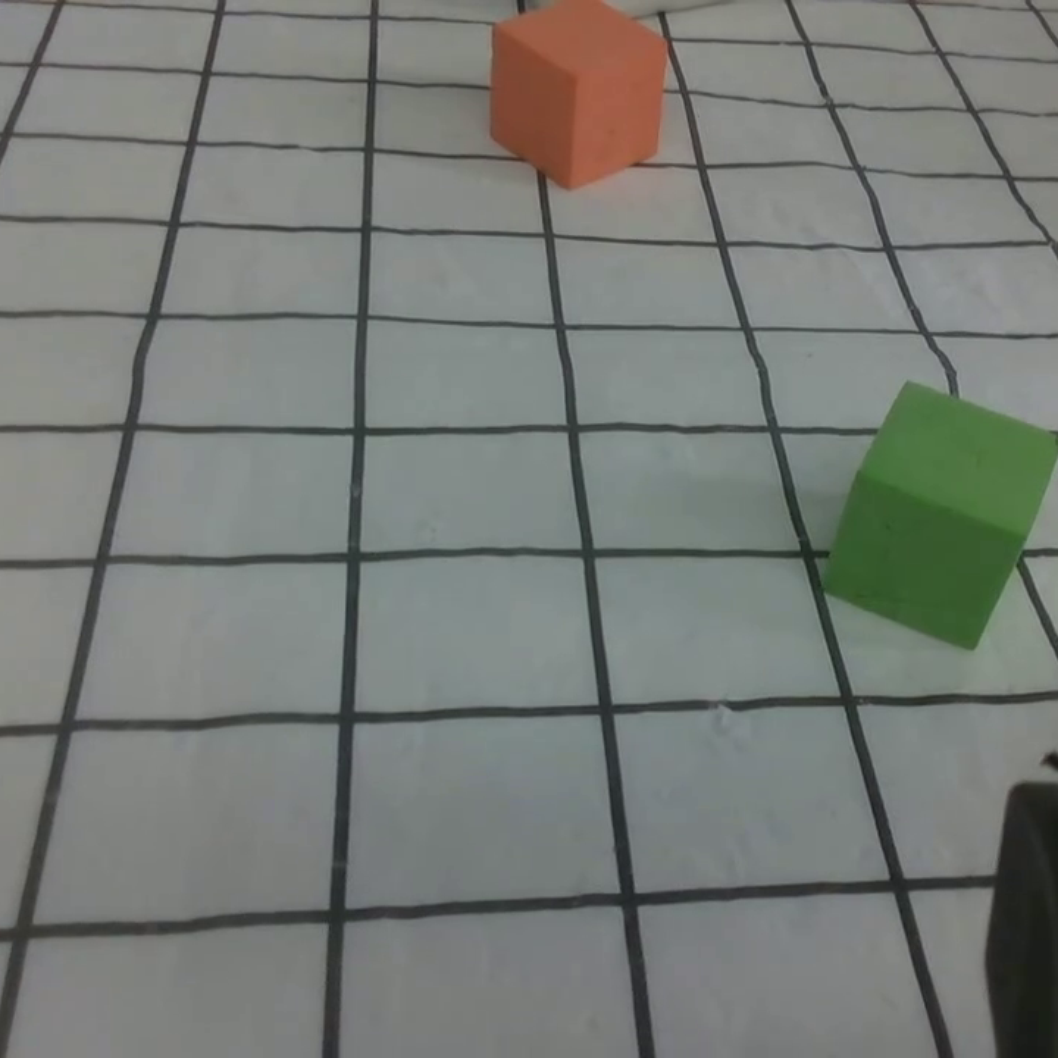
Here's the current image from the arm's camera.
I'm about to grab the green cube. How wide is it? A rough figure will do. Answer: 3 centimeters.
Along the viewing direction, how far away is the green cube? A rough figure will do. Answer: 26 centimeters.
